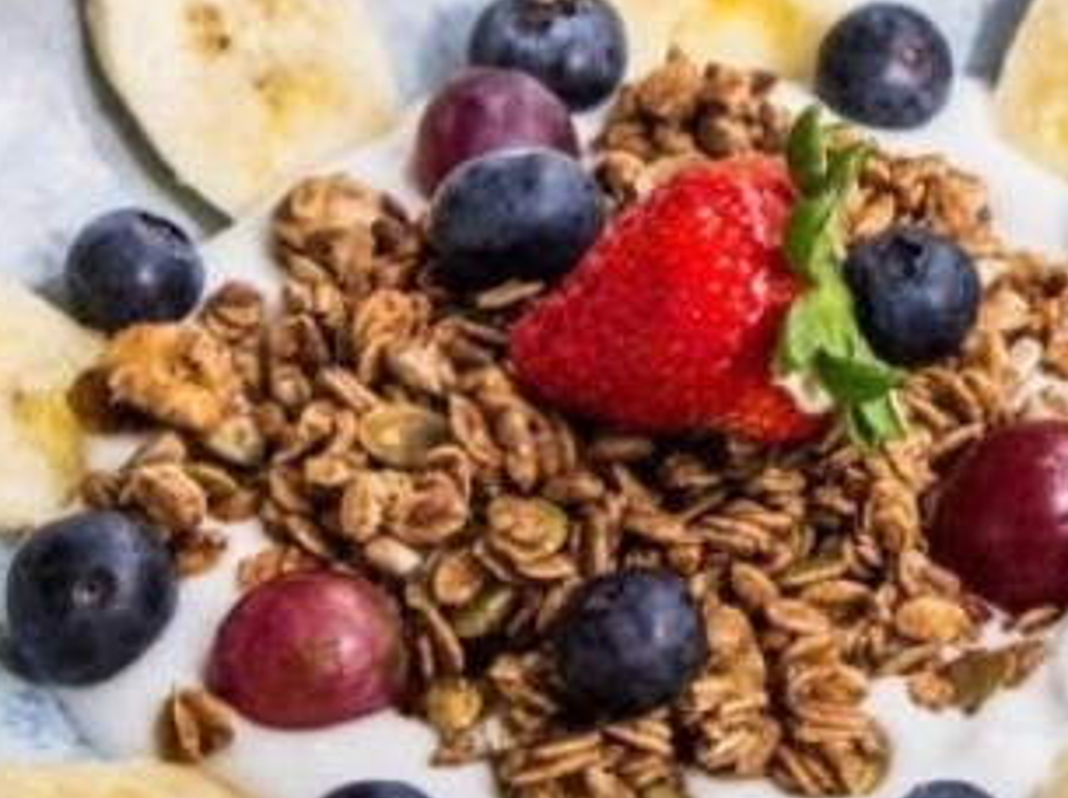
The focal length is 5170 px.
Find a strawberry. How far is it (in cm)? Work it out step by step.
Pixel: (716, 309)
Opposite edges: (519, 376), (838, 264)
Apparent span = sqrt((838 - 519)**2 + (376 - 264)**2) = 338 px
Physical span ~ 3.1 cm
Depth = focal length * physical span / apparent span = 5170 * 3.1 / 338 = 47.4 cm
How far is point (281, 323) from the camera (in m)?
0.496
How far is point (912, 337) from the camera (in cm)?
48.8
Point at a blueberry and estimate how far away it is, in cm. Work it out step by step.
Pixel: (89, 596)
Opposite edges: (29, 673), (141, 526)
Apparent span = sqrt((141 - 29)**2 + (673 - 526)**2) = 185 px
Physical span ~ 1.7 cm
Depth = focal length * physical span / apparent span = 5170 * 1.7 / 185 = 47.5 cm
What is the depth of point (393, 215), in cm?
51.0
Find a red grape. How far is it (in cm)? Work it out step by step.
Pixel: (309, 652)
Opposite edges: (208, 663), (404, 642)
Apparent span = sqrt((404 - 208)**2 + (663 - 642)**2) = 197 px
Physical span ~ 1.8 cm
Depth = focal length * physical span / apparent span = 5170 * 1.8 / 197 = 47.2 cm
